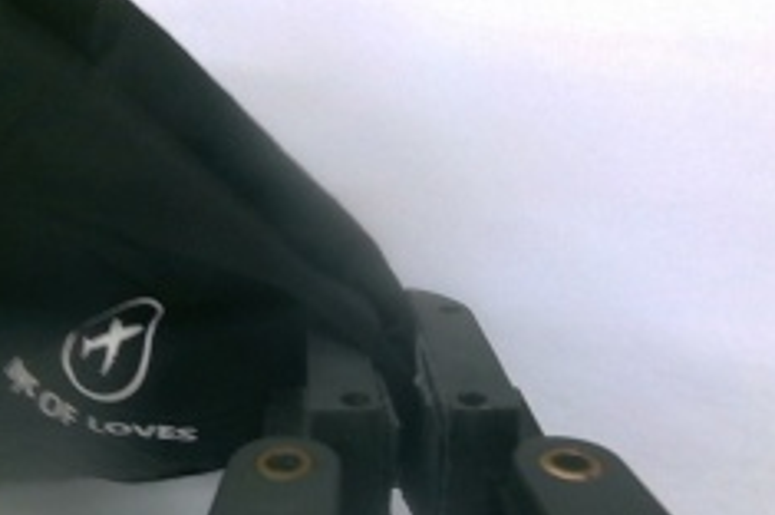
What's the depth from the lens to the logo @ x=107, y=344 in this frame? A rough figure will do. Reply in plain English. The distance between the camera and the logo @ x=107, y=344 comes out to 14cm.
